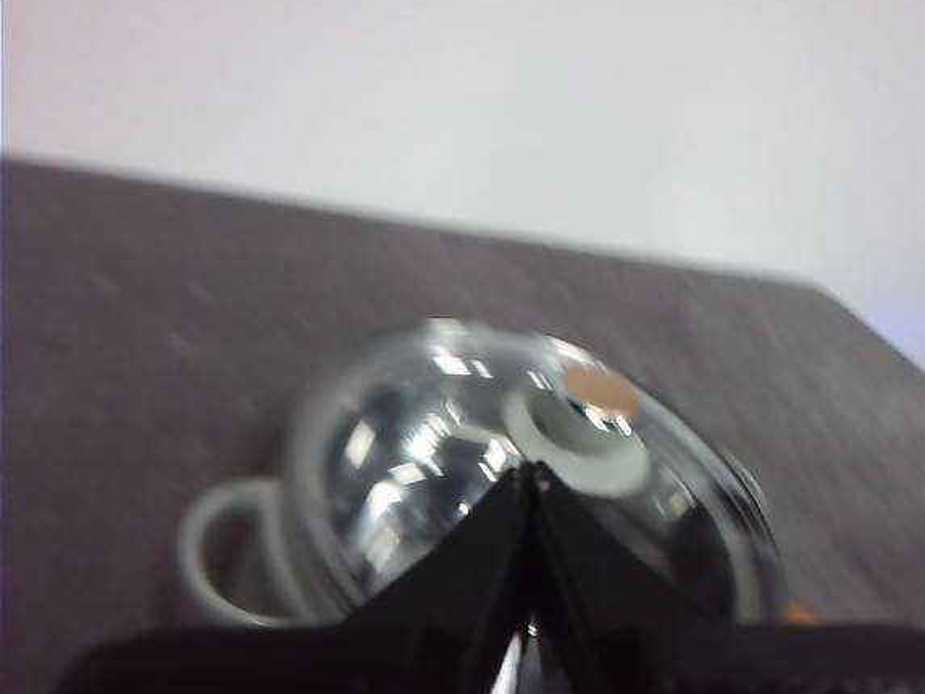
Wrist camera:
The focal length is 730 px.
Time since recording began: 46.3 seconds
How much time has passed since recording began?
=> 46.3 seconds have passed since recording began.
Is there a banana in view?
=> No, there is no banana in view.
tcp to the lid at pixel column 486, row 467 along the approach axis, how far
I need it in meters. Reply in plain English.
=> For the fingertips to be even with the lid at pixel column 486, row 467, the arm must advance 0.225 m.
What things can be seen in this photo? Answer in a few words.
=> A shiny lid, a pale looped handle, a dark tabletop, black gripper fingers
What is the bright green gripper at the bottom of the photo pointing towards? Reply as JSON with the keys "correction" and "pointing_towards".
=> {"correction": "The gripper is black, not bright green.", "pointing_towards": "a shiny domed lid"}
